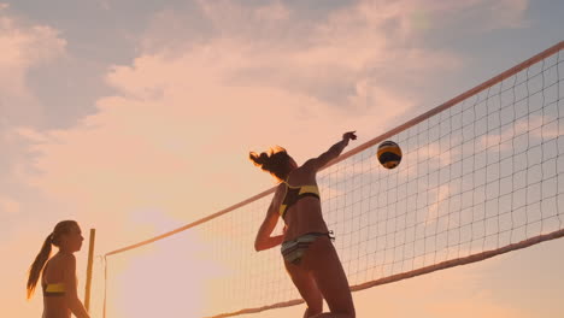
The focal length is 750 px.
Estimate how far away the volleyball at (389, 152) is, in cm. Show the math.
Endpoints: (389, 140), (389, 169)
Actual span ≈ 31.6 cm
Span in the image = 169 - 140 = 29 px
Distance = focal length × actual span / span in the image = 750 × 31.6 / 29 = 817.2 cm
